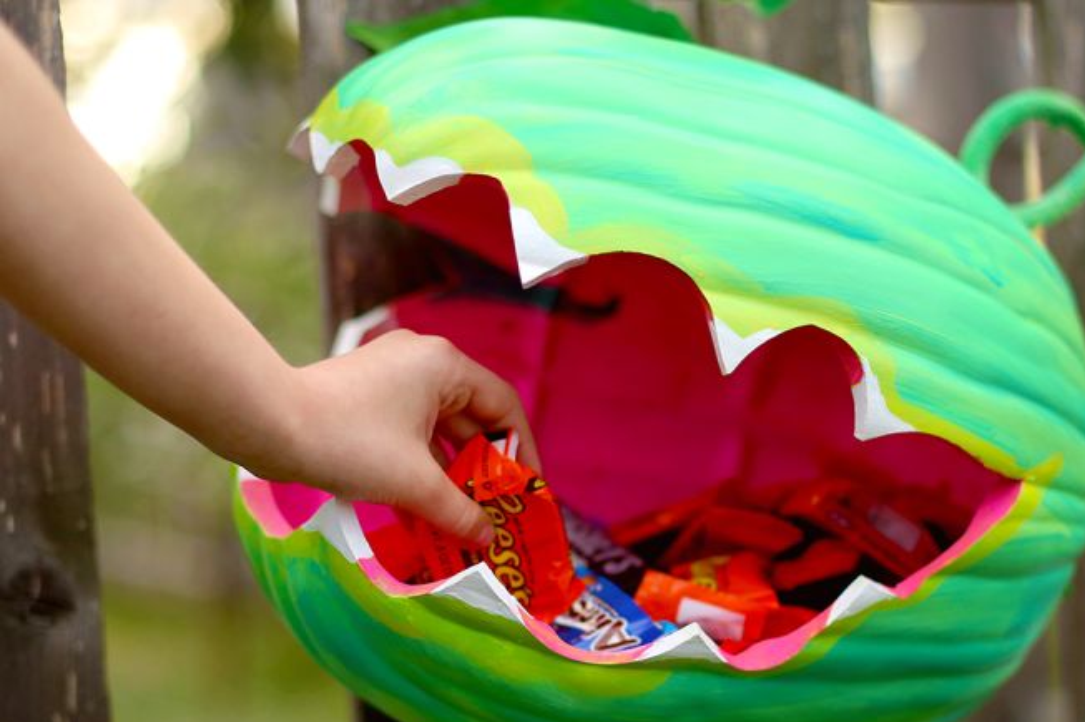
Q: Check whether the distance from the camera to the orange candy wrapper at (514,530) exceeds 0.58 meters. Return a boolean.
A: True
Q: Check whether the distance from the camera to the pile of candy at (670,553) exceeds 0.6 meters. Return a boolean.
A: True
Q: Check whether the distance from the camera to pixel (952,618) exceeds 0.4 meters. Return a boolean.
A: True
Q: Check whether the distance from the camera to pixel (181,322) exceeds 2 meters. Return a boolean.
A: False
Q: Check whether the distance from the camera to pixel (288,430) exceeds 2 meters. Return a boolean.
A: False
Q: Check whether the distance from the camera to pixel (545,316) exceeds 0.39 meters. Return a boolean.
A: True
